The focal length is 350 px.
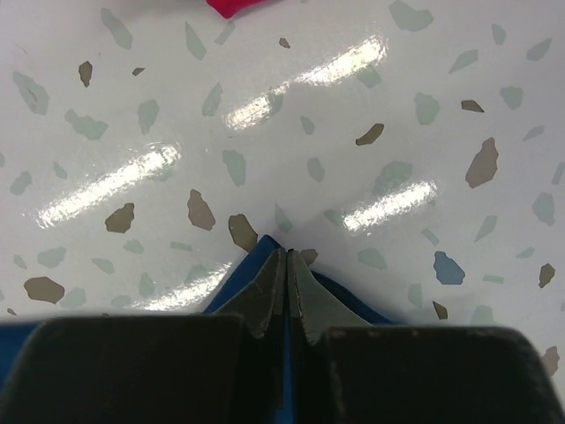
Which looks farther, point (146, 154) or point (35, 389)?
point (146, 154)

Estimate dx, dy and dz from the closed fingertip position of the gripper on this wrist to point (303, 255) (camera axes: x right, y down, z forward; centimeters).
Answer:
(0.8, 0.1, 2.3)

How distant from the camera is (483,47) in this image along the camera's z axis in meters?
0.14

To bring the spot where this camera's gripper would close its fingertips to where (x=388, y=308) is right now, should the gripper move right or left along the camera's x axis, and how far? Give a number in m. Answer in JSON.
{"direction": "right", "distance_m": 0.053}

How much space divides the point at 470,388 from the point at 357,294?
0.15 m

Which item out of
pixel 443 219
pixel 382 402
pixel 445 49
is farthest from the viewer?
pixel 443 219

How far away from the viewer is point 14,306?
185mm

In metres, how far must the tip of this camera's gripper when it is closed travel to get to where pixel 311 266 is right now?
0.03

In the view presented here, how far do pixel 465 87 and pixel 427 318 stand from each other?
11.3 cm

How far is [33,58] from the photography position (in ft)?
0.49

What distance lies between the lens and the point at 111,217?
169 millimetres

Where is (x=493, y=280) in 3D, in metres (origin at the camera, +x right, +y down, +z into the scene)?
(0.102, 0.032, 0.173)

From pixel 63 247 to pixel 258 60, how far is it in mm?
134

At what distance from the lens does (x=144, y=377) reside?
30 mm

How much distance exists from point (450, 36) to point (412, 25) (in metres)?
0.02

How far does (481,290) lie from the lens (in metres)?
0.17

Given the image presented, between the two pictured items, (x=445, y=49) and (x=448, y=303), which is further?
(x=448, y=303)

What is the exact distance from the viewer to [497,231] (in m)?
0.17

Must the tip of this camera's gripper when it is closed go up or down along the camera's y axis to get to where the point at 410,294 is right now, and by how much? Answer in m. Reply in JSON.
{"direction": "down", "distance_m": 0.021}

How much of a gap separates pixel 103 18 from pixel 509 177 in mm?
192

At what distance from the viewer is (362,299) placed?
0.18 metres

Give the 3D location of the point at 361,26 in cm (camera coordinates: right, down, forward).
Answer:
(3.0, -7.9, 14.3)

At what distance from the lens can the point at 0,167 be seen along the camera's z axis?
6.45 inches

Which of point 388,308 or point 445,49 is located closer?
point 445,49

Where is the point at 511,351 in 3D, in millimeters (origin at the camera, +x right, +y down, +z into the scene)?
(20, 12, 32)

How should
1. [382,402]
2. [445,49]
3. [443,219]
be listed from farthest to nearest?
[443,219], [445,49], [382,402]

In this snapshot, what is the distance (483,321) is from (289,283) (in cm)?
13.0
